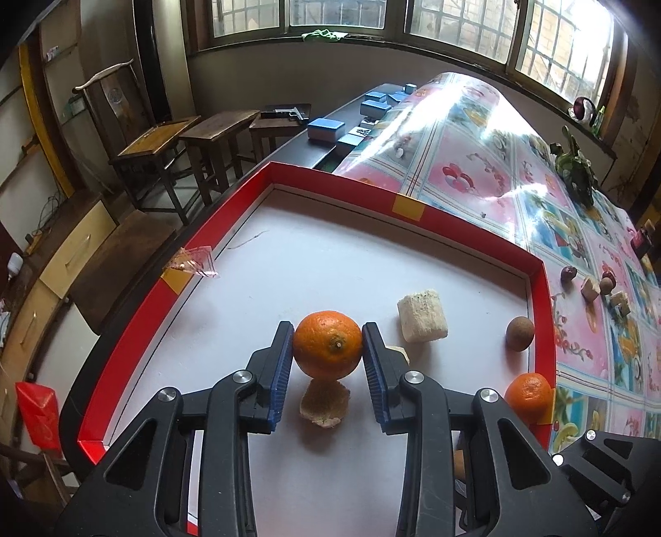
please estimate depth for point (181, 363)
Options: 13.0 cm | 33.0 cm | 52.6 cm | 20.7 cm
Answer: 13.0 cm
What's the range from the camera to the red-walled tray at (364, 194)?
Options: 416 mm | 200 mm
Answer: 200 mm
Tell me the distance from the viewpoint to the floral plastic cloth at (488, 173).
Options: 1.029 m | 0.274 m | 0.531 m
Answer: 0.274 m
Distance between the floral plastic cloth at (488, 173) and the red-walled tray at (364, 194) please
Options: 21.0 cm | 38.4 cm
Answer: 21.0 cm
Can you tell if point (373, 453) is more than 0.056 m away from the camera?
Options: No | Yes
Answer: Yes
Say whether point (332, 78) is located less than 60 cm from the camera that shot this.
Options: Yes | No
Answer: No
